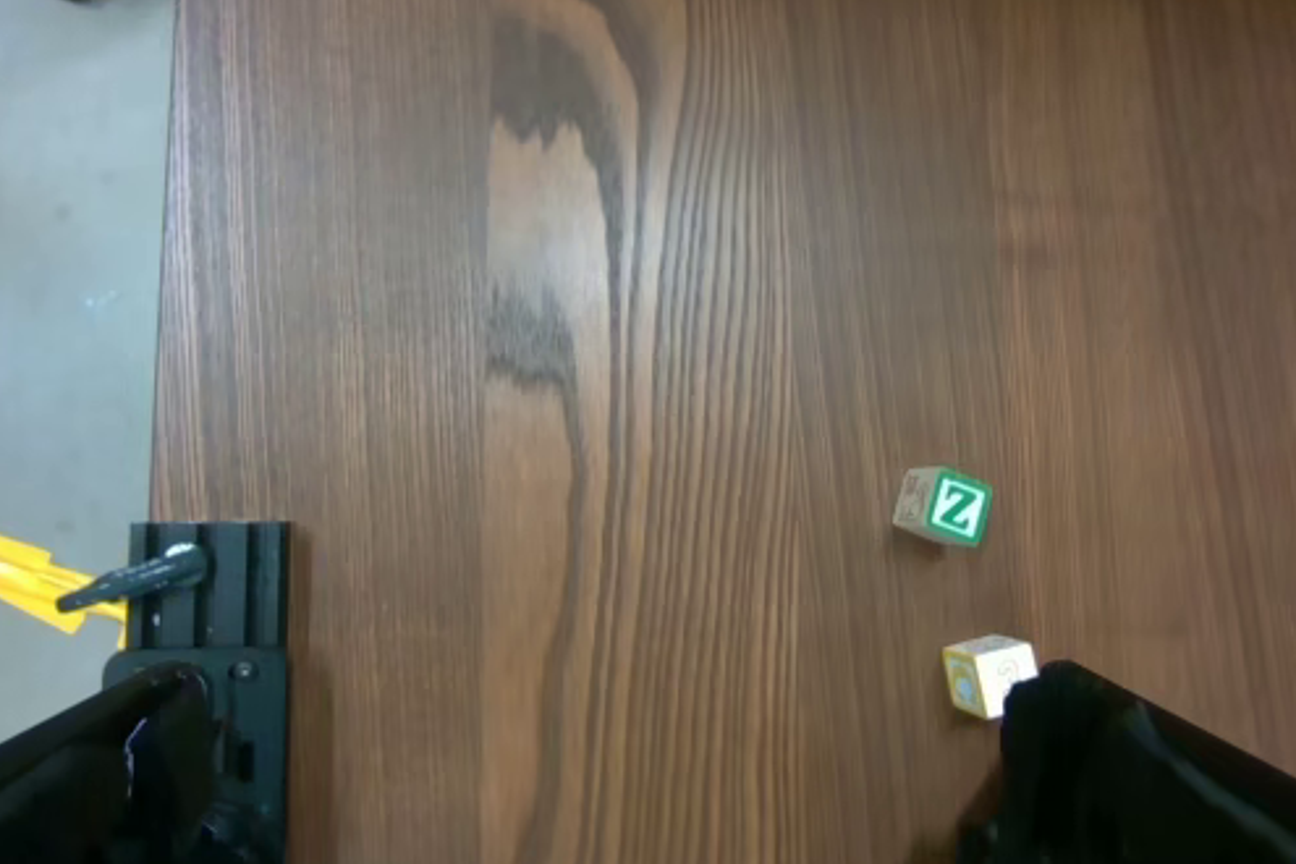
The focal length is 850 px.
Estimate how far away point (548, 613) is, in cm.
39.0
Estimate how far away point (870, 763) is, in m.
0.41
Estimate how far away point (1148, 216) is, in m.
0.47
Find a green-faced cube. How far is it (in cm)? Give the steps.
Position in the image: (943, 501)
Endpoints: (902, 493), (985, 518)
Span in pixels = √((985 - 902)² + (518 - 493)²) = 87 px
True span ≈ 3.9 cm
Distance = focal length × true span / span in pixels = 850 × 3.9 / 87 = 38.1 cm
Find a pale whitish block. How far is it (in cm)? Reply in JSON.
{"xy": [990, 663], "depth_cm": 39.8}
